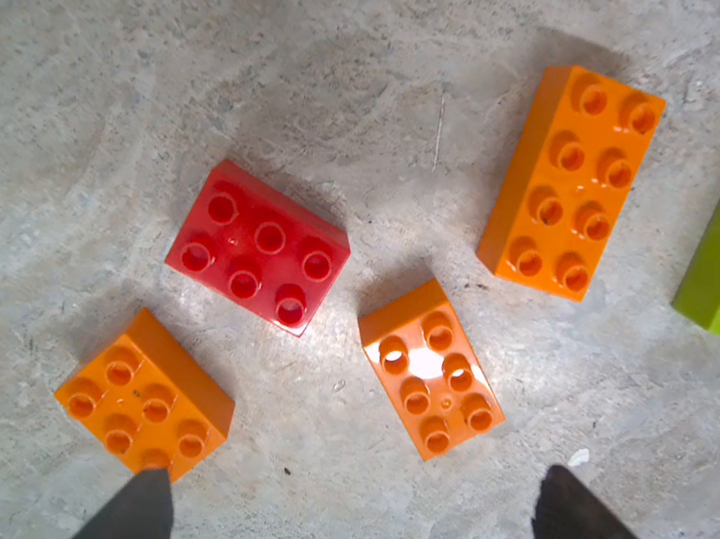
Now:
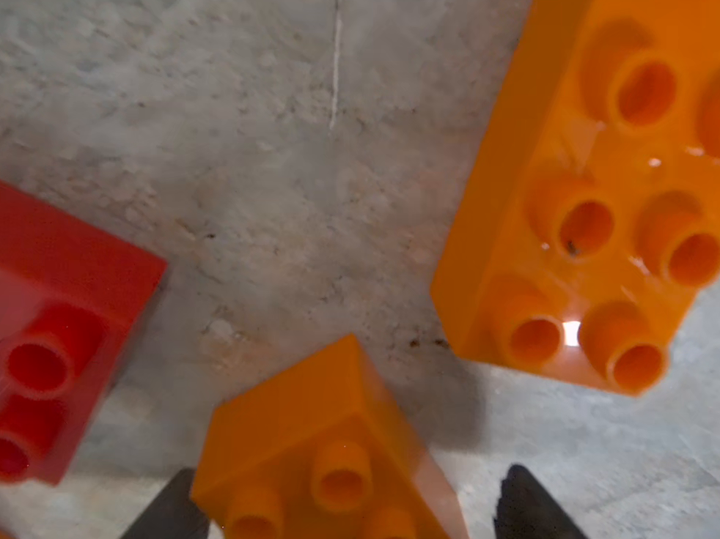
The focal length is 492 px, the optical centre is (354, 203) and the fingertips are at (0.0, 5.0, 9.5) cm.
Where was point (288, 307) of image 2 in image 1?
[403, 262]
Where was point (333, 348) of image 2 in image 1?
[425, 284]
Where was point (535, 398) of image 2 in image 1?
[532, 323]
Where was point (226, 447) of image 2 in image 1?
[375, 328]
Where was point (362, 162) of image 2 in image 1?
[446, 188]
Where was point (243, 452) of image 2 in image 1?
[387, 327]
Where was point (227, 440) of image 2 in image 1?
[374, 326]
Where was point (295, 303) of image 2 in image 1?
[407, 260]
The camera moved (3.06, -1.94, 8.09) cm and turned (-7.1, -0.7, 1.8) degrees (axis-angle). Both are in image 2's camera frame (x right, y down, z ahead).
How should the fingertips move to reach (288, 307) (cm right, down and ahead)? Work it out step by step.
In image 1: (403, 262)
Lens distortion: small
Corrected for the turn = (403, 262) rotated by (7.1, 0.7, -1.8) degrees = (410, 199)
Disparity in x = 410 - 288 = 122 px
Pixels from centre = 410 - 354 = 56 px
Depth = (focal length * move right - pixels from centre * move ahead) / disparity = (492 * 3.06 - 56 * 8.09) / 122 = (1505.52 - 453.04) / 122 = 1052.48 / 122 = 8.6 cm
Right of the camera = (x - centre x) * depth / focal length = (288 - 354) * 8.6 / 492 = -1.2 cm
Down from the camera = (y - centre y) * depth / focal length = (307 - 203) * 8.6 / 492 = 1.8 cm
Offset = (right, down, depth) - fingertips = (-1.2, 1.8, 8.6) - (0.0, 5.0, 9.5) = (-1.2, -3.2, -0.9) cm
Between the fingers? no
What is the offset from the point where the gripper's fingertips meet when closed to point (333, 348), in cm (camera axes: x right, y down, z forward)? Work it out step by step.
In image 1: (425, 284)
Lens distortion: small
Corrected for the turn = (425, 284) rotated by (7.1, 0.7, -1.8) degrees = (432, 220)
Disparity in y = 220 - 348 = -128 px
Pixels from centre = 220 - 203 = 17 px
Depth = (focal length * move down - pixels from centre * move ahead) / disparity = (492 * (-1.94) - 17 * 8.09) / (-128) = (-954.48 - 137.53) / (-128) = -1092.01 / (-128) = 8.5 cm
Right of the camera ≈ -0.4 cm
Down from the camera ≈ 2.3 cm
Offset = (right, down, depth) - fingertips = (-0.4, 2.3, 8.5) - (0.0, 5.0, 9.5) = (-0.4, -2.7, -1.0) cm
Between the fingers? no
